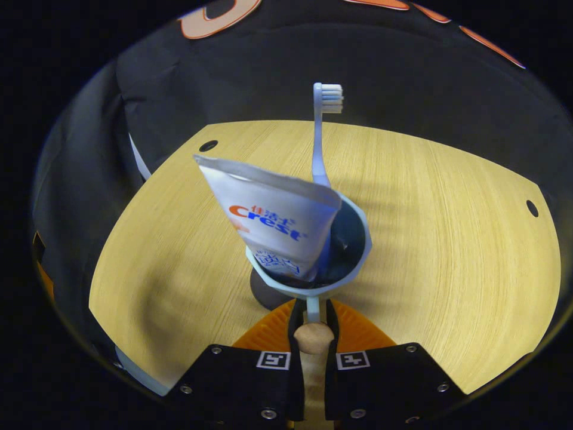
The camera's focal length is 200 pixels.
depth from camera for pixel (441, 257)
Tell me briefly. Answer: Looks like 0.177 metres.
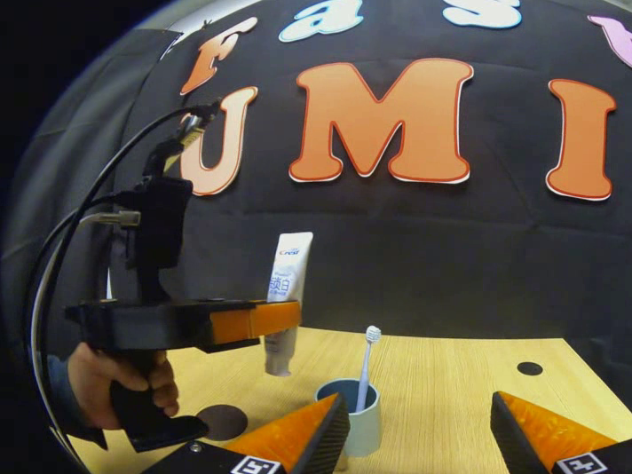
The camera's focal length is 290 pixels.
depth from camera for pixel (238, 214)
Tell me briefly. Answer: Looks like 0.728 metres.
